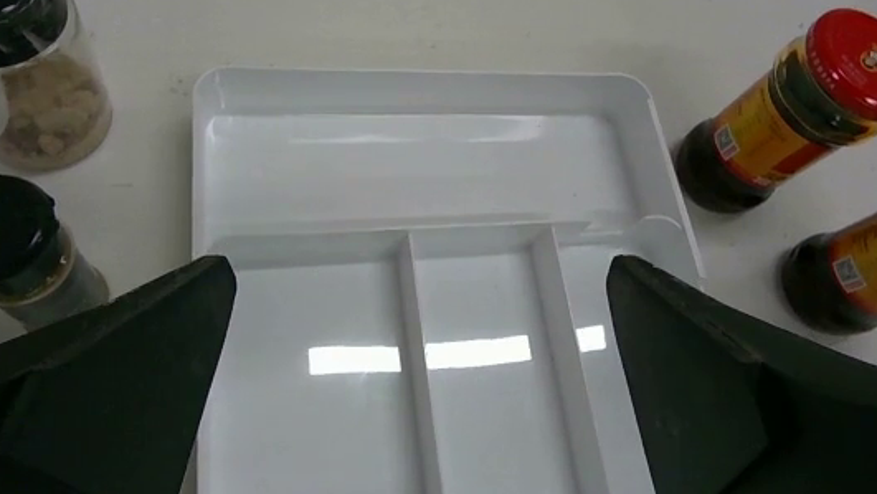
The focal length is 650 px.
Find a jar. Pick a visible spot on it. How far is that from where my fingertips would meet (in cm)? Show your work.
Where the fingertips would meet: pixel (418, 271), depth ~ 14.9 cm
Jar: pixel (849, 78), depth ~ 31.2 cm
Ahead = object depth - fingertip depth = 31.2 - 14.9 = 16.3 cm
Right of the fingertips ~ 20.6 cm
Down from the fingertips ~ -7.6 cm
Straight-line distance = sqrt(ahead**2 + right**2 + down**2) = sqrt(16.3**2 + 20.6**2 + (-7.6)**2) = 27.3 cm
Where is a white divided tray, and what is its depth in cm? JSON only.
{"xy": [420, 422], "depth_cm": 31.9}
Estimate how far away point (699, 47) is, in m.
0.492
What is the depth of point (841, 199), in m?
0.463
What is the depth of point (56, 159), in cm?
32.9
